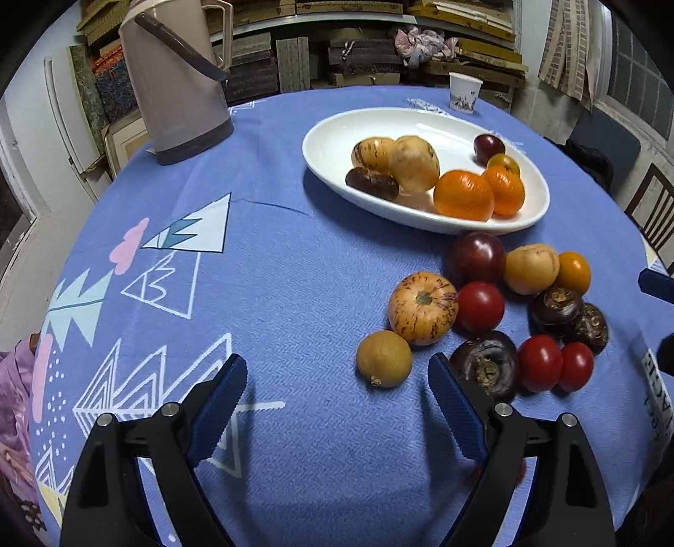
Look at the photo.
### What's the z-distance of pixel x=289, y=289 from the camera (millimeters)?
171mm

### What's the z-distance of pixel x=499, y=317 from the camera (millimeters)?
128mm

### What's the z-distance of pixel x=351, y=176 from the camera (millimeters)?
180mm

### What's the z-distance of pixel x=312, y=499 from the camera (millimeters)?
95mm

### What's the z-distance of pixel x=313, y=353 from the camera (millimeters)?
144mm

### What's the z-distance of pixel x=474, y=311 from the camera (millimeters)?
128mm

